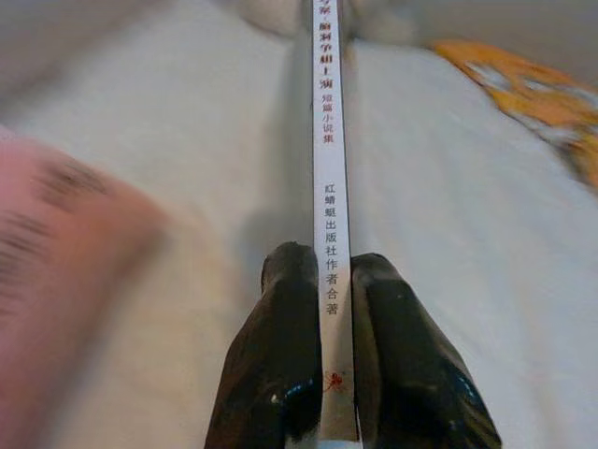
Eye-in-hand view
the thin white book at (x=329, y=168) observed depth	9.9 centimetres
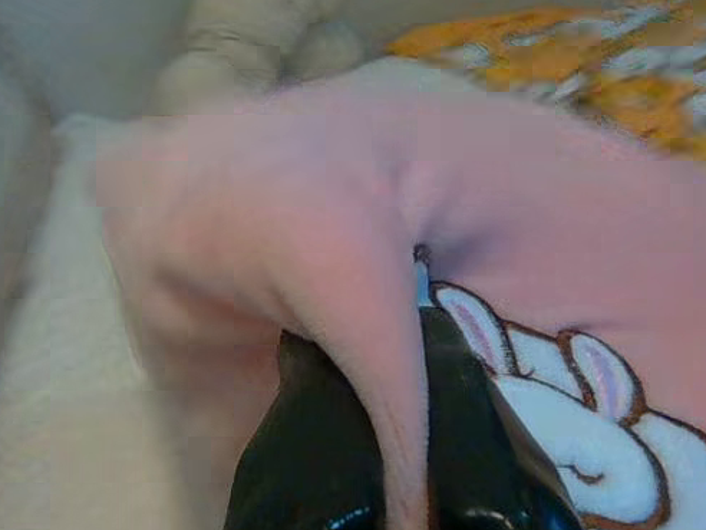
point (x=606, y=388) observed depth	10.9 centimetres
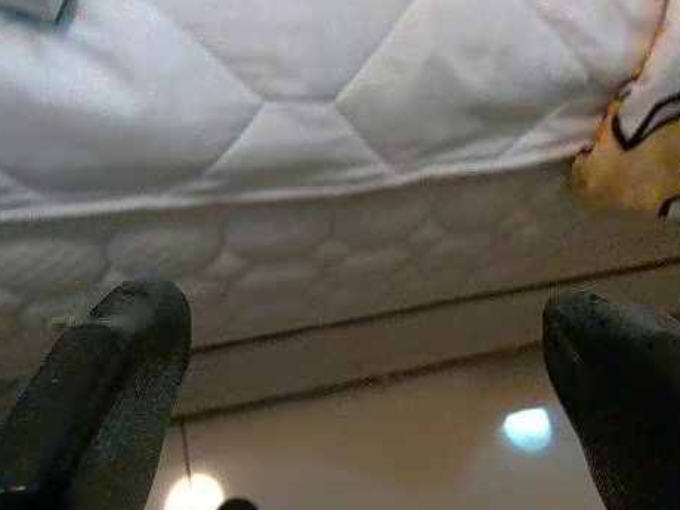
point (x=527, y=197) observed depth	41.9 centimetres
